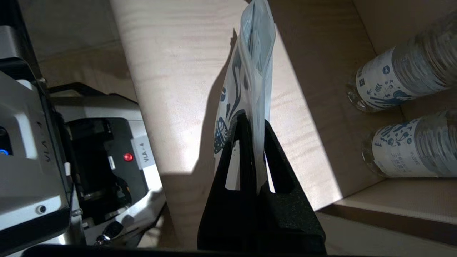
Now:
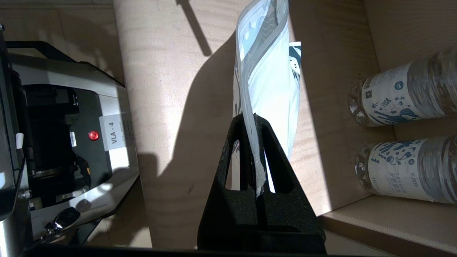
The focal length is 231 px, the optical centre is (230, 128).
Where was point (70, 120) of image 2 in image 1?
[108, 146]
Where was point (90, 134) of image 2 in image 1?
[125, 156]
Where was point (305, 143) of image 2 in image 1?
[307, 137]
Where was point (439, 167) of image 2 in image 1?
[434, 142]
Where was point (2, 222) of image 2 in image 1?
[63, 235]
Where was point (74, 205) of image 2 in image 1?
[119, 221]
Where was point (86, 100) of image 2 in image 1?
[118, 127]
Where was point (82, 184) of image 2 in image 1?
[125, 202]
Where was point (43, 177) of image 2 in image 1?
[92, 199]
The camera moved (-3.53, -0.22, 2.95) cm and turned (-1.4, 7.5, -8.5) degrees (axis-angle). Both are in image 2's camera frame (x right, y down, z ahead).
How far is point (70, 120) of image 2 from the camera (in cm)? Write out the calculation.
Same point in image 1: (108, 146)
Lens distortion: small
With the camera's turn undone = (108, 146) rotated by (1.4, -7.5, 8.5) degrees = (65, 120)
Parallax in x = 65 - 70 = -5 px, too small to triangulate
Estimated depth ≈ 66.0 cm
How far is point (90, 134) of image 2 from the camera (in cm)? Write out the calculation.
Same point in image 1: (125, 156)
Lens distortion: small
With the camera's turn undone = (125, 156) rotated by (1.4, -7.5, 8.5) degrees = (83, 133)
Parallax in x = 83 - 90 = -7 px, too small to triangulate
Estimated depth ≈ 64.4 cm
